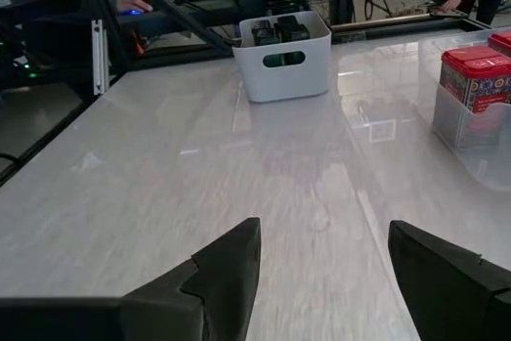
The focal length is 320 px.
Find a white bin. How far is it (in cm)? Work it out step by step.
Location: (285, 82)
Edge pixels: (237, 63), (329, 50)
Span in pixels = √((329 − 237)² + (63 − 50)²) = 93 px
Real span ≈ 13.1 cm
Depth = focal length × real span ÷ span in pixels = 320 × 13.1 ÷ 93 = 45.1 cm
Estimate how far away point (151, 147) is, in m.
0.394
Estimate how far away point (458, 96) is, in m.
0.309
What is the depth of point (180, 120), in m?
0.448
